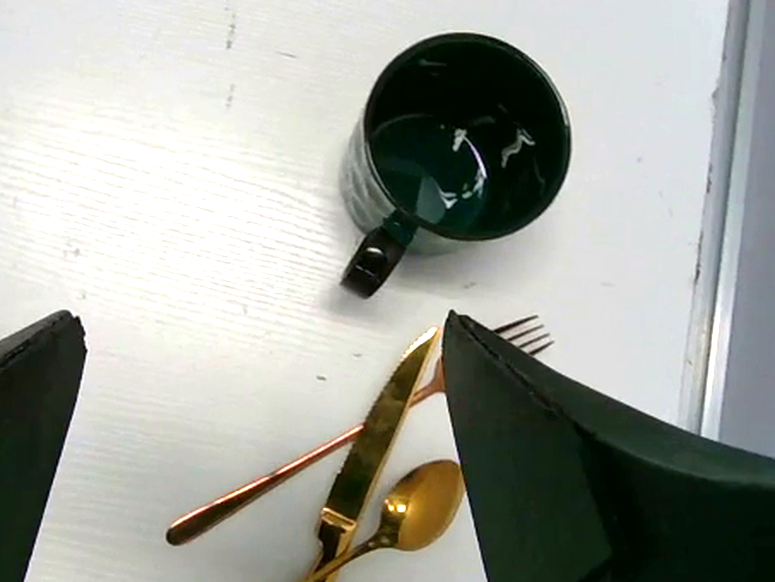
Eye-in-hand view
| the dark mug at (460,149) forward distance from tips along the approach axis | 0.188 m |
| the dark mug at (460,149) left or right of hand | right |
